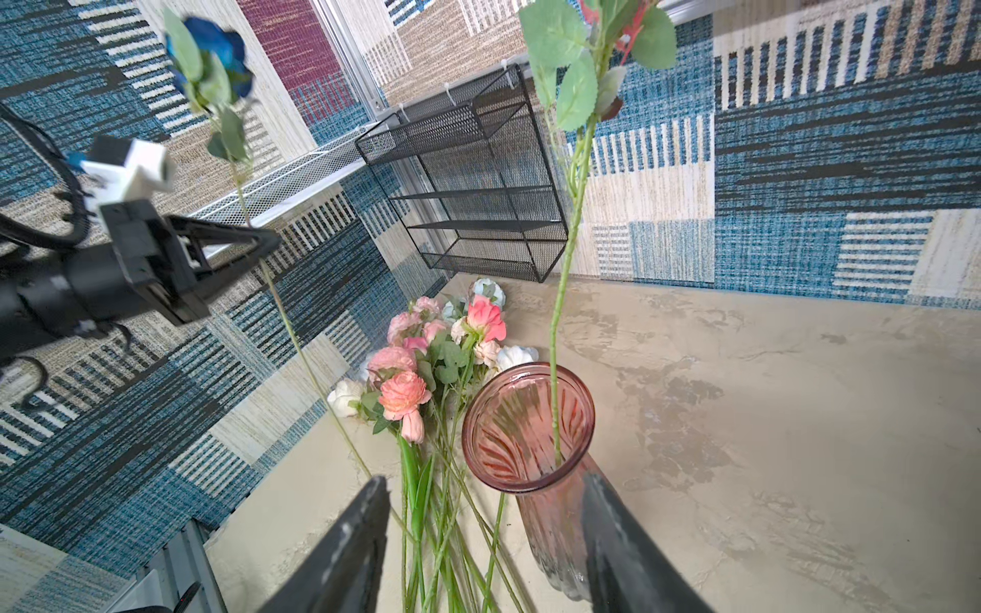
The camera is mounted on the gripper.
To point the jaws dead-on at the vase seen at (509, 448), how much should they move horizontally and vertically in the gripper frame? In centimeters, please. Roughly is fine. 2 to the right, 14 down
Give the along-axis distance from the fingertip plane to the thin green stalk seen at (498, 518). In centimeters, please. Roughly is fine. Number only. 20
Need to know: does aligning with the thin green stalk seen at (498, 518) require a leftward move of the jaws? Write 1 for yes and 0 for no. 0
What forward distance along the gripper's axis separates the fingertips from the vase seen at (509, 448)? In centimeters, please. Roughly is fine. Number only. 14
